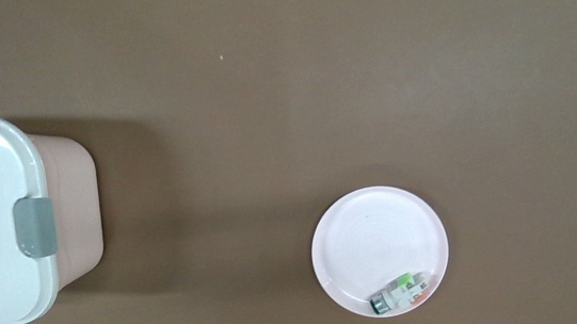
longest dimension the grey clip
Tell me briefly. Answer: It's about 6.8 cm long.
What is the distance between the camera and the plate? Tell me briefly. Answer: 57.6 cm, roughly.
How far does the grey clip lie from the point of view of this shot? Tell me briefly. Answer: The camera is 44.6 cm from the grey clip.
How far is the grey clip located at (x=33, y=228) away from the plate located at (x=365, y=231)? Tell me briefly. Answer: Straight line: 39.3 cm.
